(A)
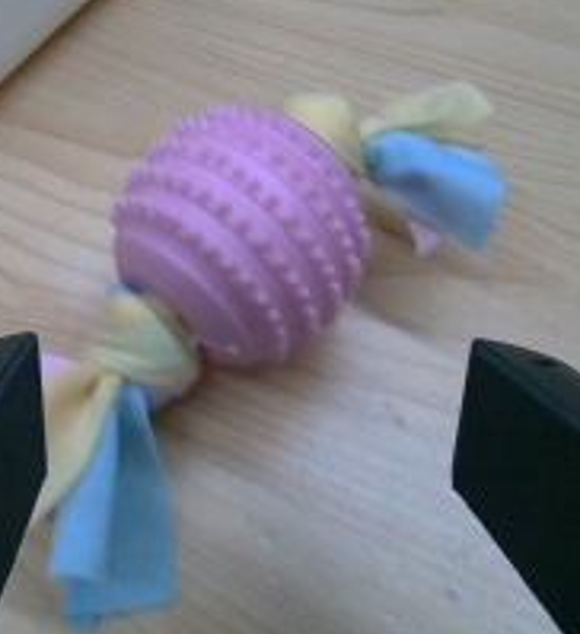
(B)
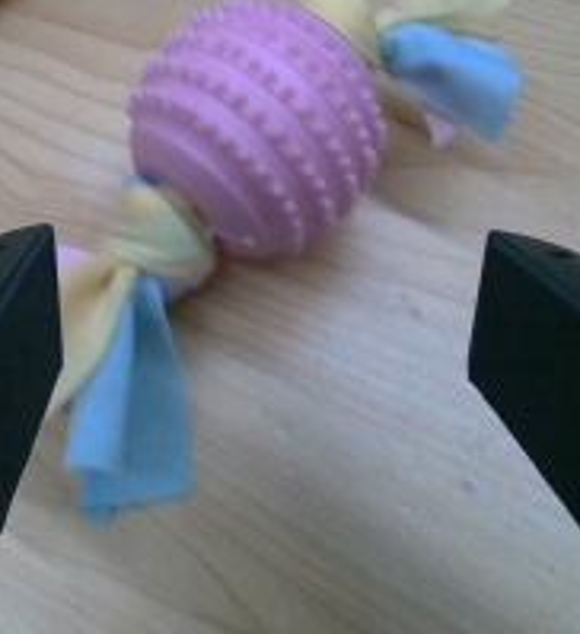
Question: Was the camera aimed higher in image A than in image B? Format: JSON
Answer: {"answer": "yes"}

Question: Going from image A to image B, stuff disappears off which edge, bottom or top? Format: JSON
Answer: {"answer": "top"}

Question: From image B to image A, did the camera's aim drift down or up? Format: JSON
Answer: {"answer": "up"}

